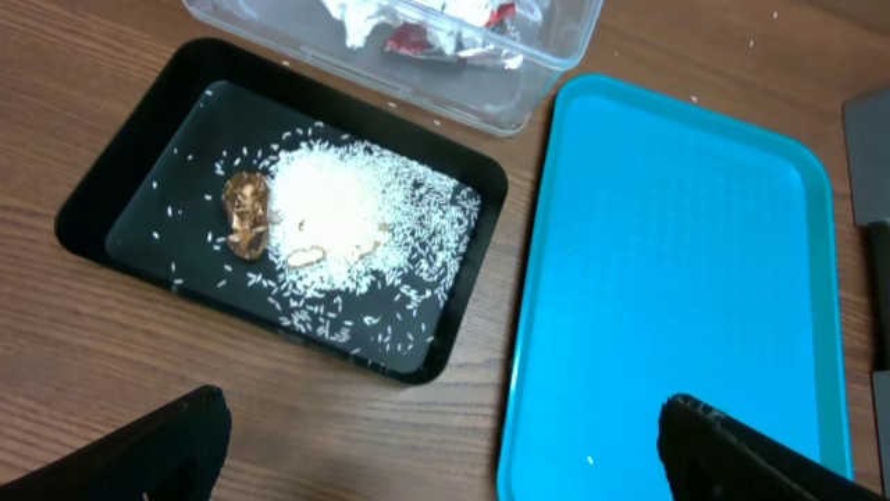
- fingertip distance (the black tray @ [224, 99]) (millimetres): 363
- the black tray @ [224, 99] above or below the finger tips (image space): above
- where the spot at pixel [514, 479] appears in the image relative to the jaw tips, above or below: below
